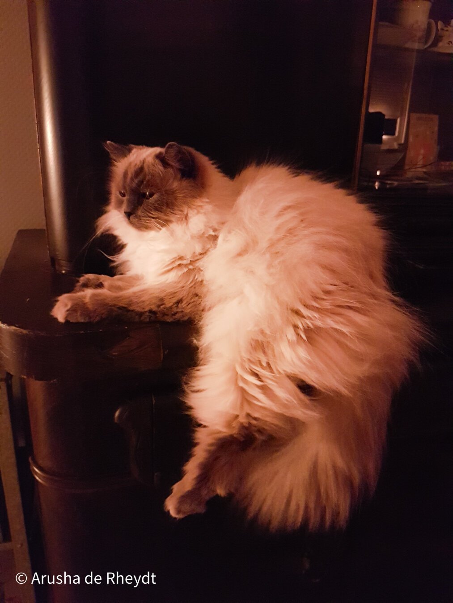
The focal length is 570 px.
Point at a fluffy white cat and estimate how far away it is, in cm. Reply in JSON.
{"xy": [261, 327], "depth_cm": 69.6}
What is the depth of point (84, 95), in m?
0.819
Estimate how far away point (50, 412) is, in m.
0.782
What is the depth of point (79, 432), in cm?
79.2
